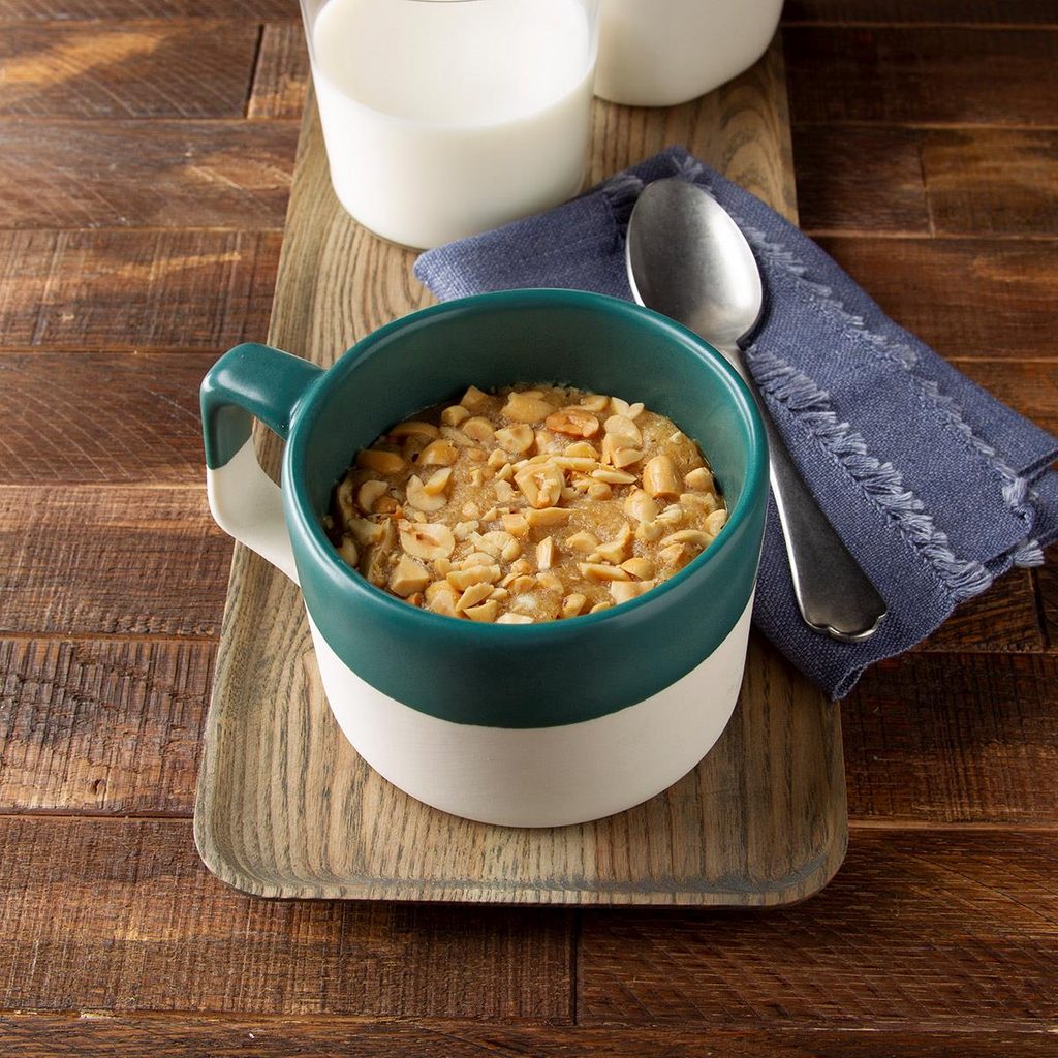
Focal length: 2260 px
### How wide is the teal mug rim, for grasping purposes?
4.1 inches.

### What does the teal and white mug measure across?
4.6 inches.

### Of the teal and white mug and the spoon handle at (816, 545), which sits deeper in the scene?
The spoon handle.

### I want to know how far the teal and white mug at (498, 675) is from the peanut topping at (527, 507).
2.3 inches.

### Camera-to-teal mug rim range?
20.6 inches.

